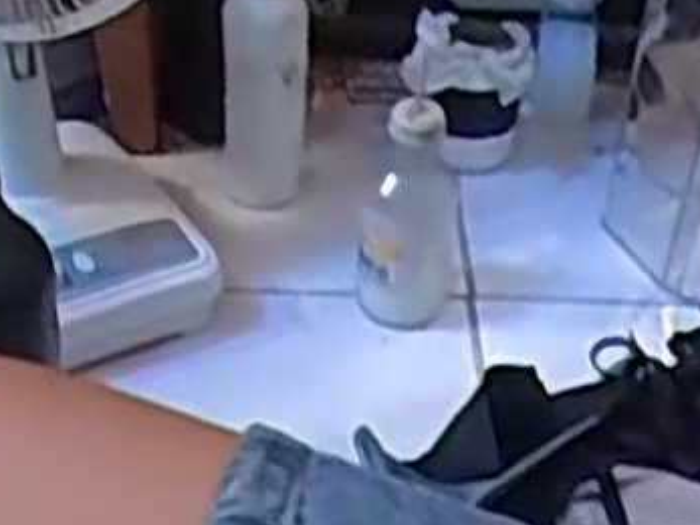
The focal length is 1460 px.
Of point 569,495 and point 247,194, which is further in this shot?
point 247,194

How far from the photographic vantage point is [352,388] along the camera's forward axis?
770mm

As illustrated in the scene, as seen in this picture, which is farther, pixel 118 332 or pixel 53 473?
pixel 118 332

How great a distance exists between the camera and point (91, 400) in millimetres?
456

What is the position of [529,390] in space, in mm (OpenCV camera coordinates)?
(87, 62, 707)

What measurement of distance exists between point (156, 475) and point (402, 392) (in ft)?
1.08

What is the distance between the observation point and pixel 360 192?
0.89m

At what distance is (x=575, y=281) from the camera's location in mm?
854

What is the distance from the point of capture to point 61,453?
1.445 feet

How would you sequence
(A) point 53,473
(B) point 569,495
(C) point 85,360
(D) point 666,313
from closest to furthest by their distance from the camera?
(A) point 53,473 → (B) point 569,495 → (C) point 85,360 → (D) point 666,313

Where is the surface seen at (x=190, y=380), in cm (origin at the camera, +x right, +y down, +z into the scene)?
(-8.2, 6.1, 75.4)

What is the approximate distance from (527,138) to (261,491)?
0.57 m

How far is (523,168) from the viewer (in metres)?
0.94

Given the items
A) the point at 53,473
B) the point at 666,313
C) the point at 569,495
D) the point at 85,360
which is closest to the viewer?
the point at 53,473

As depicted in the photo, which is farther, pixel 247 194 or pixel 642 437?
pixel 247 194

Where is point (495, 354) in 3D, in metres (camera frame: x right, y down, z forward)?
(0.077, 0.049, 0.773)

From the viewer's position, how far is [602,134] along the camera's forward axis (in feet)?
3.18

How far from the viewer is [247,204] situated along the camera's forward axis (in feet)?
2.98

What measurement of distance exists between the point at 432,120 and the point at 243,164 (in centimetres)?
18.4

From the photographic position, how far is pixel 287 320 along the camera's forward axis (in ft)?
2.64

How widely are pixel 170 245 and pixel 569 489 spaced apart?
25.2cm

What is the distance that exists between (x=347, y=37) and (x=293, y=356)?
308 millimetres

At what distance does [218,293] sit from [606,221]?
26.2cm
